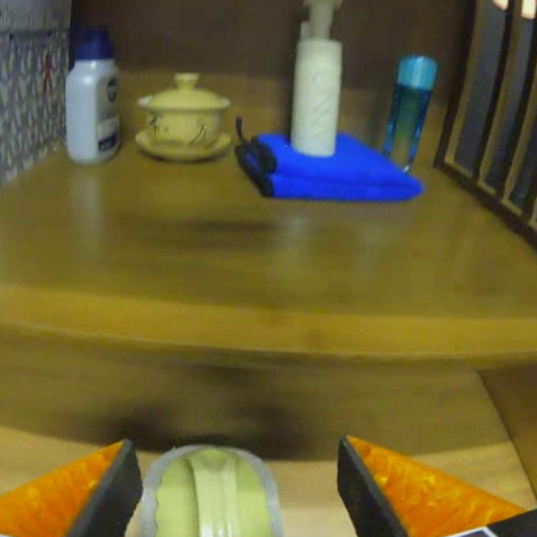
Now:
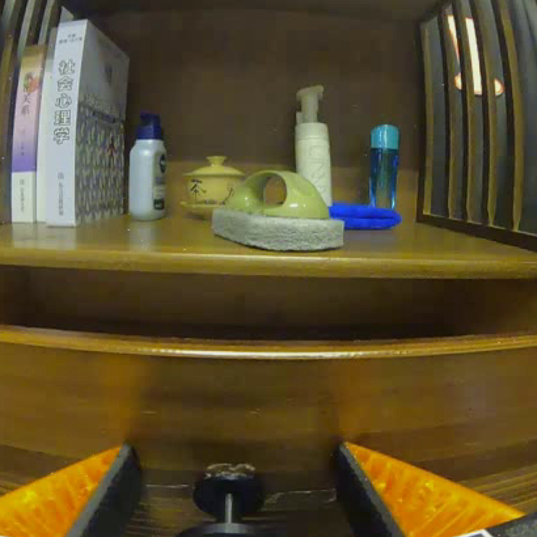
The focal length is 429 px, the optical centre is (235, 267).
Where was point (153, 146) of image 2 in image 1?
[99, 69]
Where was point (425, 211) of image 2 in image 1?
[447, 156]
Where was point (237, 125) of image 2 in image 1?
[223, 25]
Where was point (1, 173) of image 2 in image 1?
out of view
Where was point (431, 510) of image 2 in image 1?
on the gripper
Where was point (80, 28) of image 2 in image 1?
out of view
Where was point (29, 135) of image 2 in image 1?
out of view
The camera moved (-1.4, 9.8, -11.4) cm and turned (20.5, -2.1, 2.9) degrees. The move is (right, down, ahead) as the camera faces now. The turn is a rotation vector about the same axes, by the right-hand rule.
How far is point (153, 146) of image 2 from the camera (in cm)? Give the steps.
In image 1: (99, 69)
Lens distortion: too large to triangulate
Depth: about 46.3 cm
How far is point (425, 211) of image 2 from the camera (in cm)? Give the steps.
In image 1: (447, 156)
Lens distortion: too large to triangulate
Depth: about 57.9 cm
